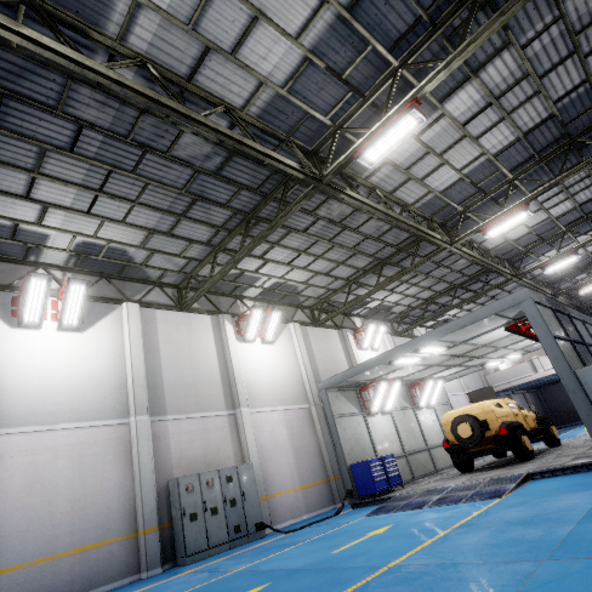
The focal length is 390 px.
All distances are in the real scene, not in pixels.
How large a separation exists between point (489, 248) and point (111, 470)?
60.6 feet

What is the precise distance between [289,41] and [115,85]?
140 inches

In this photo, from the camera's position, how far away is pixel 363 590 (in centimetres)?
472

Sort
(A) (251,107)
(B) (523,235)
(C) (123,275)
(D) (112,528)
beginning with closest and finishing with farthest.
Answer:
(A) (251,107) → (D) (112,528) → (C) (123,275) → (B) (523,235)

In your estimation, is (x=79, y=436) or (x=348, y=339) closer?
(x=79, y=436)

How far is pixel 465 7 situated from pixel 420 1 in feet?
3.17

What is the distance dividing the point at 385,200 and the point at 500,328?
18.2 feet

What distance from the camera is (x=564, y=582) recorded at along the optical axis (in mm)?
3600

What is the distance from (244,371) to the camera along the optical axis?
50.2 ft

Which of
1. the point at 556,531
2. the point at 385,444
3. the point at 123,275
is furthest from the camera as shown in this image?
the point at 385,444

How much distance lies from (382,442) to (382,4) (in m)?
14.4

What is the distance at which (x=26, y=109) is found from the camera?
7.65 metres

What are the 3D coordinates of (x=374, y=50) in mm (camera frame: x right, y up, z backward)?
(1666, 5280, -8577)

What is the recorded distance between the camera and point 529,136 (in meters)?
12.6

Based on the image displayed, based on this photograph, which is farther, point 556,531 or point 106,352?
point 106,352

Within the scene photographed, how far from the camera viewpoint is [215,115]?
893cm

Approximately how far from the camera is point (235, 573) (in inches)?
297

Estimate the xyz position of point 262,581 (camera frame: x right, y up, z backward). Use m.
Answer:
(-0.57, -4.77, -6.34)

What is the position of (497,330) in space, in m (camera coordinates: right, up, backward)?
(6.76, -1.18, -13.35)

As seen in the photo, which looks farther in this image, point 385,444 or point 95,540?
point 385,444

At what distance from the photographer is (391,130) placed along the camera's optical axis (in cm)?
865

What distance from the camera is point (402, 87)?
9.64 metres

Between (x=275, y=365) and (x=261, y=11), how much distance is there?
1251cm
